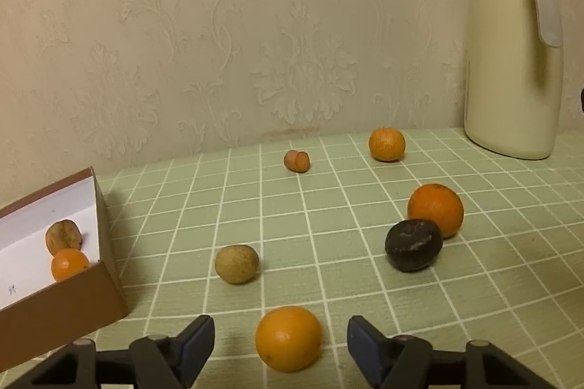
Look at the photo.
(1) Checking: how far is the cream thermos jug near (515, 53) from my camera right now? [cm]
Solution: Around 26.8 centimeters
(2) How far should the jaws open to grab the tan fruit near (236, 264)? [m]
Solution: Around 0.029 meters
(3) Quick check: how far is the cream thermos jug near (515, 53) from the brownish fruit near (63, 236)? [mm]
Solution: Around 486 millimeters
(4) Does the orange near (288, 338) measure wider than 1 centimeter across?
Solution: Yes
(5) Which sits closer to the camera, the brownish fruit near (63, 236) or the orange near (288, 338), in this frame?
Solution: The orange
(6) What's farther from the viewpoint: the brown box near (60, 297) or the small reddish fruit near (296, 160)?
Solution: The small reddish fruit
